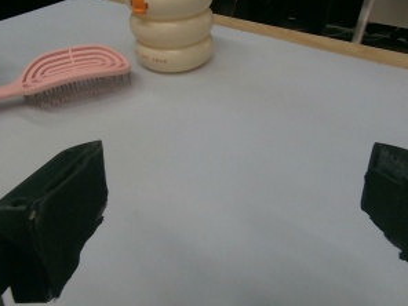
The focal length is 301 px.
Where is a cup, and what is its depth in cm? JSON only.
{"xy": [170, 22], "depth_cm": 32.7}
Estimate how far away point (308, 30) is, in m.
1.84
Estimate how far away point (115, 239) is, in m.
0.20
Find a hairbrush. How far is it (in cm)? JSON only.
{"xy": [60, 72], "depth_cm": 31.4}
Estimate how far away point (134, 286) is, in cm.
17.6
